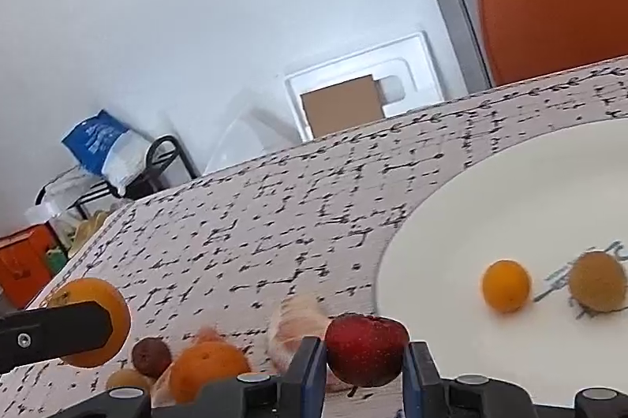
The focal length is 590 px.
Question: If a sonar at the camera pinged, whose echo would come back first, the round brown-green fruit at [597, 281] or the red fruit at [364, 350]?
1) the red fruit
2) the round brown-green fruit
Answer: 1) the red fruit

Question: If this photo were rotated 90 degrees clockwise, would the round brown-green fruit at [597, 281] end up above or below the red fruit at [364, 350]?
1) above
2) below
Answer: 2) below

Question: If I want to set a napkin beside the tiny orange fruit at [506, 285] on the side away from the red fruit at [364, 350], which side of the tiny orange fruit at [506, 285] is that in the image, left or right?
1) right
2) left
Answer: 1) right

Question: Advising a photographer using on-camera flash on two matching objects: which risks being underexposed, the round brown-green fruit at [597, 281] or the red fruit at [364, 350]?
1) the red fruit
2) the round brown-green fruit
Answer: 2) the round brown-green fruit

